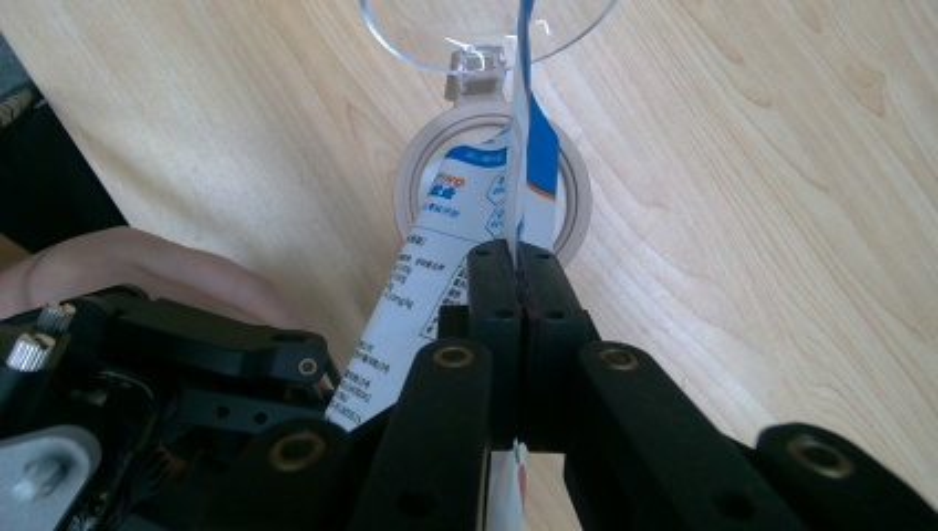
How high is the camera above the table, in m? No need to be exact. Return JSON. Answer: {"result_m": 0.28}
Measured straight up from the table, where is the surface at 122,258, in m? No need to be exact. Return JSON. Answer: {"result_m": 0.11}
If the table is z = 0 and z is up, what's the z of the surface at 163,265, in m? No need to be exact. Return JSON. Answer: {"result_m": 0.10}
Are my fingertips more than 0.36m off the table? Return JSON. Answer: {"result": false}
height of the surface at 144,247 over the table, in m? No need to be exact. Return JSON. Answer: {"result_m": 0.10}
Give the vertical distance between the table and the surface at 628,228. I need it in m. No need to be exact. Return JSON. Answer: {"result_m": 0.00}
